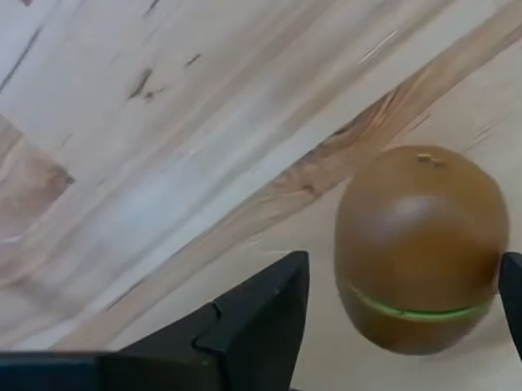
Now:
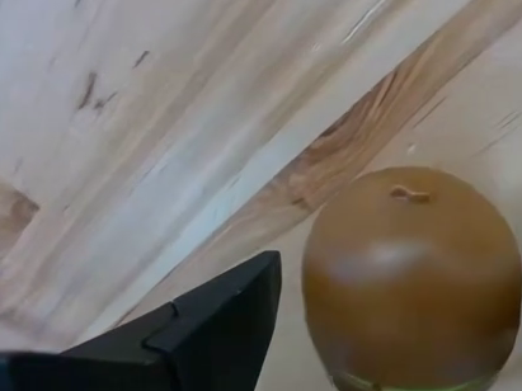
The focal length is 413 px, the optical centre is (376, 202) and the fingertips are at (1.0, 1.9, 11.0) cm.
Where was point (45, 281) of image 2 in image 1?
[64, 250]
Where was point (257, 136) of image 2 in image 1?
[279, 132]
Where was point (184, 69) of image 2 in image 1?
[228, 72]
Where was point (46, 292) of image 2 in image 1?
[63, 261]
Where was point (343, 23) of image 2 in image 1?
[360, 48]
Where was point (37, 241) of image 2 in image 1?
[65, 212]
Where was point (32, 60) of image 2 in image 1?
[98, 54]
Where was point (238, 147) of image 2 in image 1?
[263, 139]
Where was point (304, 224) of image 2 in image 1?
[313, 205]
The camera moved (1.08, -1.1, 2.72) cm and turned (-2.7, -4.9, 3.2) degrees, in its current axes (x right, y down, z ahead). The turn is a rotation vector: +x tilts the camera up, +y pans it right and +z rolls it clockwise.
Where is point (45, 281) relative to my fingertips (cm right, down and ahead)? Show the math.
In image 1: (64, 250)
Lens distortion: small
With the camera's turn undone = (64, 250) rotated by (2.7, 4.9, -3.2) degrees = (120, 243)
Parallax in x = 120 − 45 = 75 px
Pixels from centre = 120 − 376 = -256 px
Depth = (focal length × move right − pixels from centre × move ahead) ÷ parallax = (413 × 1.08 − (-256) × 2.72) ÷ 75 = (446.04 − (-696.32)) ÷ 75 = 1142.36 ÷ 75 = 15.2 cm
Right of the camera ≈ -12.4 cm
Down from the camera ≈ 2.9 cm
From the fingertips = (right, down, depth) − fingertips = (-12.4, 2.9, 15.2) − (1.0, 1.9, 11.0) = (-13.4, 1.0, 4.2) cm
Between the fingers? no
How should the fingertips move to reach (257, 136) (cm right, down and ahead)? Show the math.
In image 1: (279, 132)
Lens distortion: small
With the camera's turn undone = (279, 132) rotated by (2.7, 4.9, -3.2) degrees = (311, 118)
Parallax in x = 311 − 257 = 54 px
Pixels from centre = 311 − 376 = -65 px
Depth = (focal length × move right − pixels from centre × move ahead) ÷ parallax = (413 × 1.08 − (-65) × 2.72) ÷ 54 = (446.04 − (-176.8)) ÷ 54 = 622.84 ÷ 54 = 11.5 cm
Right of the camera = (x − centre x) × depth ÷ focal length = (257 − 376) × 11.5 ÷ 413 = -3.3 cm
Down from the camera = (y − centre y) × depth ÷ focal length = (136 − 202) × 11.5 ÷ 413 = -1.8 cm
From the fingertips = (right, down, depth) − fingertips = (-3.3, -1.8, 11.5) − (1.0, 1.9, 11.0) = (-4.3, -3.7, 0.5) cm
Between the fingers? no
